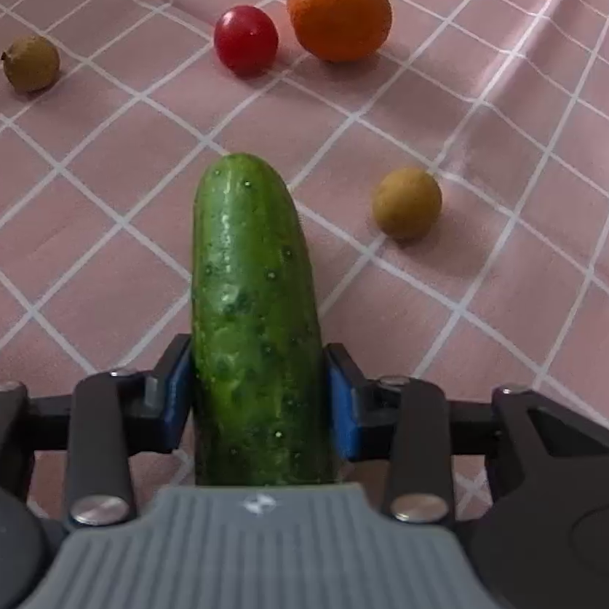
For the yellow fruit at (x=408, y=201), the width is 2.4 cm.
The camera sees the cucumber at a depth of 11.6 cm.
